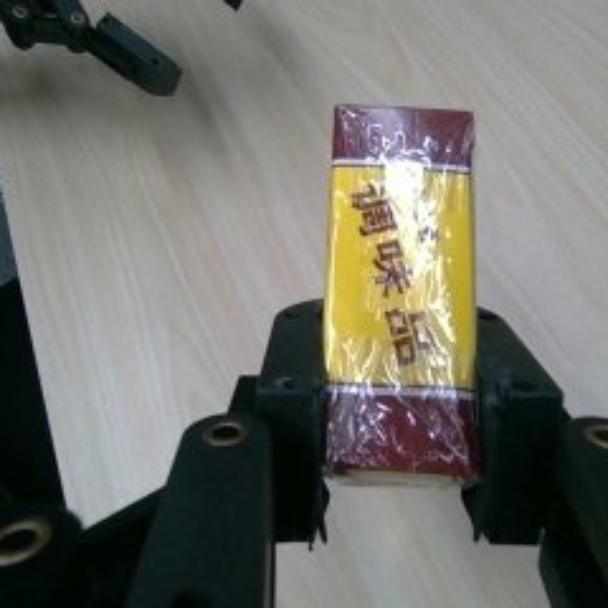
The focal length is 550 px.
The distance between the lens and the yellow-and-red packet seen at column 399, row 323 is 8.7 centimeters.
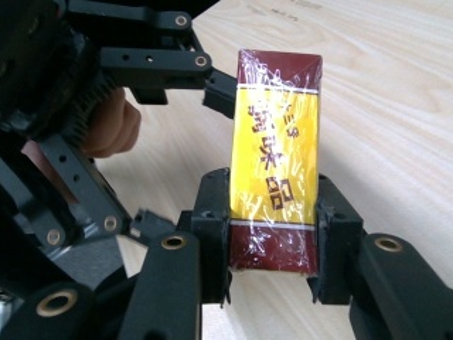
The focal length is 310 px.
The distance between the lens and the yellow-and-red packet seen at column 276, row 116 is 9.1 centimeters.
